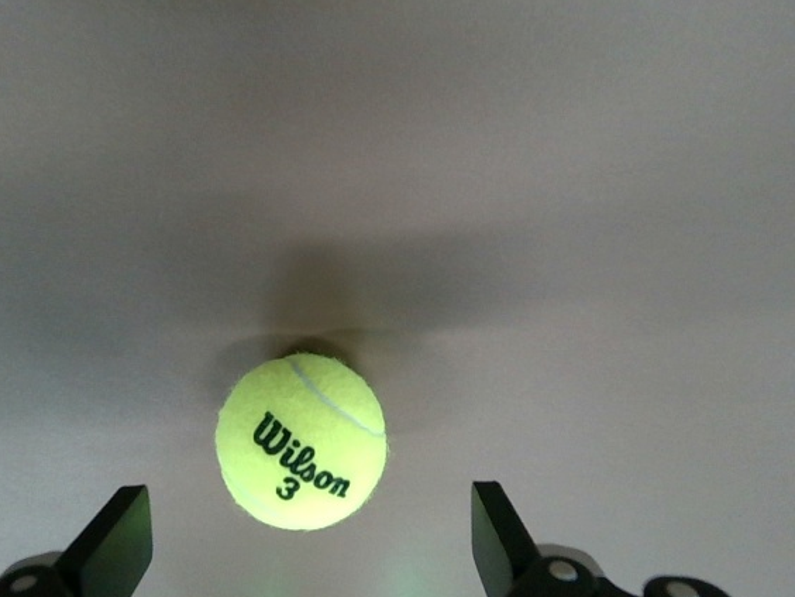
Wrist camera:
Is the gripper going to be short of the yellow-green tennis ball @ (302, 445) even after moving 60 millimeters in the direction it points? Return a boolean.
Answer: false
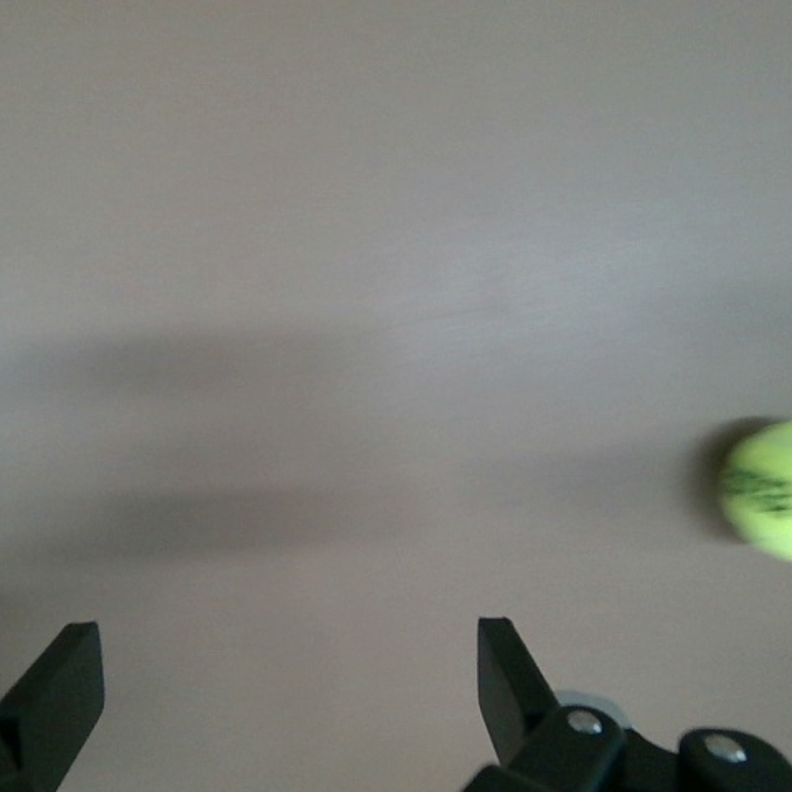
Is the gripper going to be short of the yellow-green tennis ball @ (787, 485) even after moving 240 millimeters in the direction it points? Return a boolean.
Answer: false
